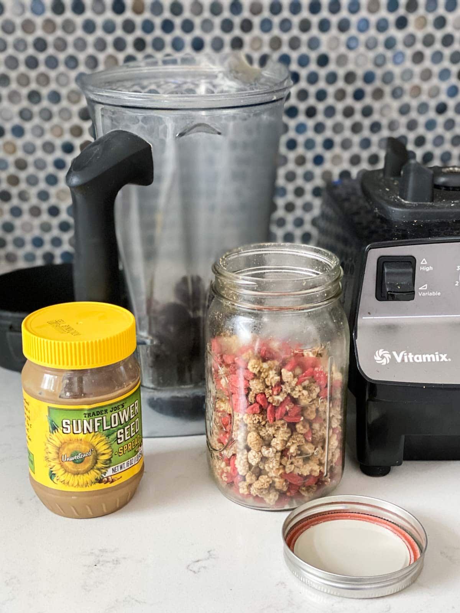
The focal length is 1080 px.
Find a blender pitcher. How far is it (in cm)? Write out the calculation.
Position in the image: (188, 204)
Edges: (166, 433), (203, 56)
Size in the image = √((203 - 166)² + (433 - 56)²) = 379 px
True size ≈ 28.6 cm
Distance from the camera = focal length · true size / size in the image = 1080 · 28.6 / 379 = 81.5 cm
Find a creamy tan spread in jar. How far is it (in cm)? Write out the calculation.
Position in the image: (82, 407)
Edges: (77, 302), (88, 515)
Size in the image = √((88 - 77)² + (515 - 302)²) = 213 px
True size ≈ 13.7 cm
Distance from the camera = focal length · true size / size in the image = 1080 · 13.7 / 213 = 69.5 cm
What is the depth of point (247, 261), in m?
0.771
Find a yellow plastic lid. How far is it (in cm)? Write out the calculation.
Position in the image: (78, 335)
Edges: (22, 338), (135, 331)
Size in the image = √((135 - 22)² + (338 - 331)²) = 113 px
True size ≈ 7.2 cm
Distance from the camera = focal length · true size / size in the image = 1080 · 7.2 / 113 = 68.8 cm
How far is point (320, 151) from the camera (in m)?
0.987
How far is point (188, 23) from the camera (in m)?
0.941
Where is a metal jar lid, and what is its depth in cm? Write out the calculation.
Position in the image: (354, 546)
Edges: (283, 539), (424, 553)
Size in the image = √((424 - 283)² + (553 - 539)²) = 142 px
True size ≈ 9.0 cm
Distance from the camera = focal length · true size / size in the image = 1080 · 9.0 / 142 = 68.5 cm
